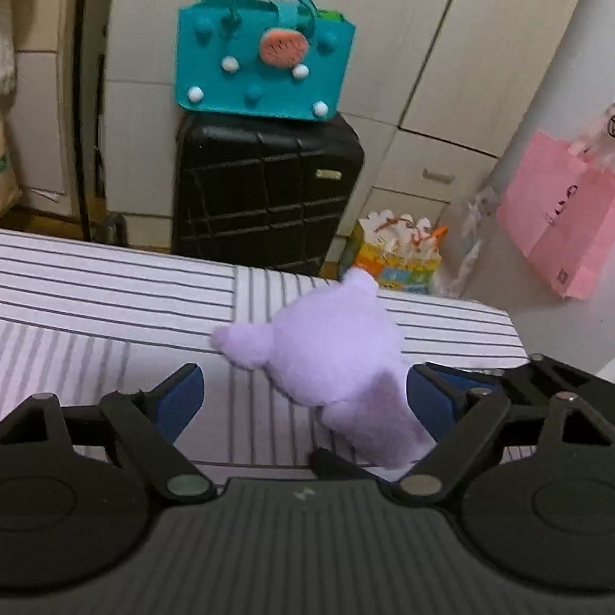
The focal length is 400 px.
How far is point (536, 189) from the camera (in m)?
0.757
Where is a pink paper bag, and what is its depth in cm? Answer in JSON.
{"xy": [567, 198], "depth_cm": 67.8}
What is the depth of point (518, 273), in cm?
88.3
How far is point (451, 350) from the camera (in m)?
0.249
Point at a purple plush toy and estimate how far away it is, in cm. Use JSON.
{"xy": [331, 349], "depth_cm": 18.3}
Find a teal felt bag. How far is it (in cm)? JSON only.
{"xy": [248, 56], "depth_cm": 58.3}
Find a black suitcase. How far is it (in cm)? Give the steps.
Location: (263, 188)
Edges: (175, 186), (349, 196)
Size in the image = sqrt((349 - 175)^2 + (196 - 186)^2) = 174 px
True size ≈ 33.6 cm
Depth = focal length * true size / size in the image = 400 * 33.6 / 174 = 77.2 cm
